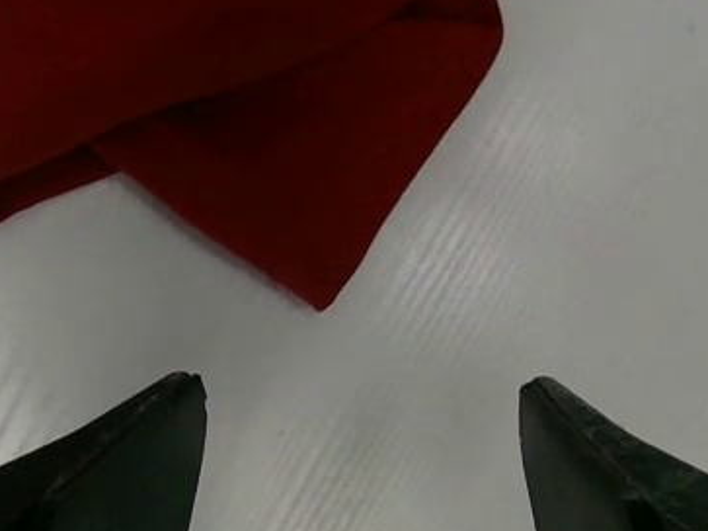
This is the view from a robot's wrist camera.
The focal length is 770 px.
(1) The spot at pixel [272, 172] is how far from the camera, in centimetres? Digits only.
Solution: 19.5
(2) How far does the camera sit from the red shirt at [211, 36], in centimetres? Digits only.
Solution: 17.1
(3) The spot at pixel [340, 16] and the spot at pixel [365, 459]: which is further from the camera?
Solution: spot at pixel [365, 459]
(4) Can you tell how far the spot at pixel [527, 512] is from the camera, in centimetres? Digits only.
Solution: 23.6
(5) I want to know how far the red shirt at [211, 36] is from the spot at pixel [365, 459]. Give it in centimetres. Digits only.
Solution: 12.3
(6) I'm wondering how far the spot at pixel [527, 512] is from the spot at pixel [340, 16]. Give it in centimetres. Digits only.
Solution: 15.8
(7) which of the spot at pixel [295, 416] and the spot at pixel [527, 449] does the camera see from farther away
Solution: spot at pixel [295, 416]
